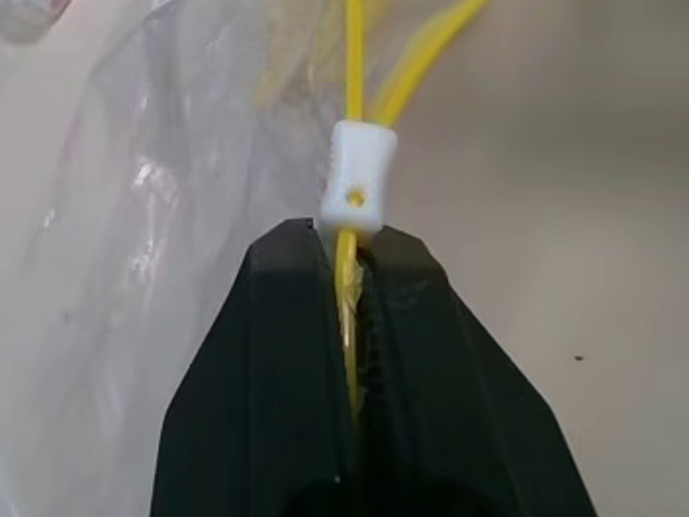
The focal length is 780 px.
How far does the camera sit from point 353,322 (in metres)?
0.08

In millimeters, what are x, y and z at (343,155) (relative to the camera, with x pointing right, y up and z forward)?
(0, 12, 91)

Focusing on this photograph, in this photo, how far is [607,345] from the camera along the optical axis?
125 mm

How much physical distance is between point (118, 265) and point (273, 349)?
5.60 inches

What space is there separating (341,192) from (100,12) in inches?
11.57

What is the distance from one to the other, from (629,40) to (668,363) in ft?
0.20

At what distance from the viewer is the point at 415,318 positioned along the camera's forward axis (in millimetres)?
73

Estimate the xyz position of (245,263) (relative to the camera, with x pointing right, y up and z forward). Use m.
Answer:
(-0.010, 0.000, 0.080)

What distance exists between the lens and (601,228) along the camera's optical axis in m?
0.13

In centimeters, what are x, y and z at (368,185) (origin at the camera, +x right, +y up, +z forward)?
(0.3, 0.9, 8.9)

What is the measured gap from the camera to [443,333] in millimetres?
72

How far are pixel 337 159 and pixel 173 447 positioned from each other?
4.0 centimetres

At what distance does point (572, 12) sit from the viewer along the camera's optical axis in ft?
0.50

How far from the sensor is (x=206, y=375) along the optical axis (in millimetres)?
70

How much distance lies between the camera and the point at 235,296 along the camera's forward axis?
0.08 meters

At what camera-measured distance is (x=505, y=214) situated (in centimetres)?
14.4
